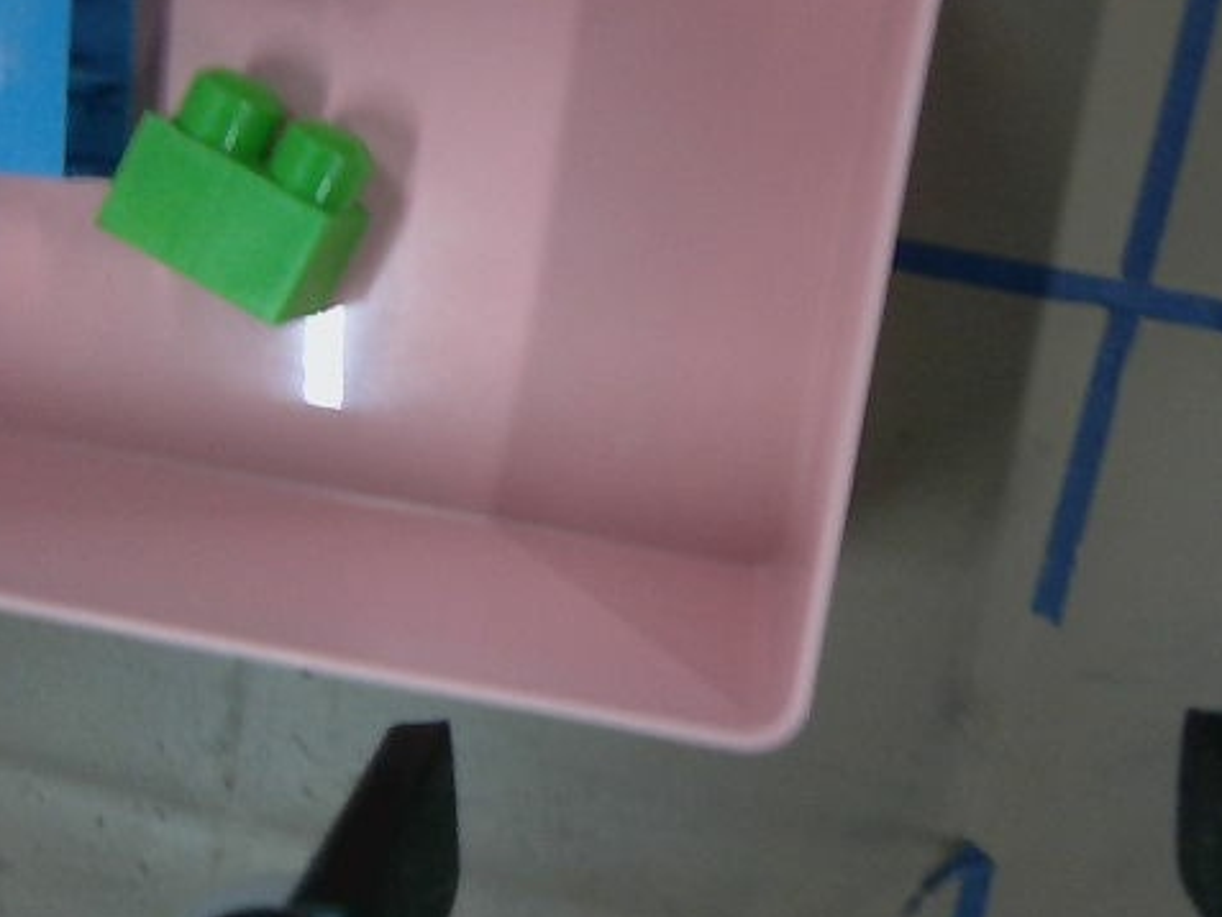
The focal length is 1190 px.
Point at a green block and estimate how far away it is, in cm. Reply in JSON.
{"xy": [236, 201], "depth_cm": 34.2}
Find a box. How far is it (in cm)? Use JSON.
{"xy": [623, 34], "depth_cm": 36.4}
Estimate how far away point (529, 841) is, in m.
0.398
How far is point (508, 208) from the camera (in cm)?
37.3
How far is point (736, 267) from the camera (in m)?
0.369
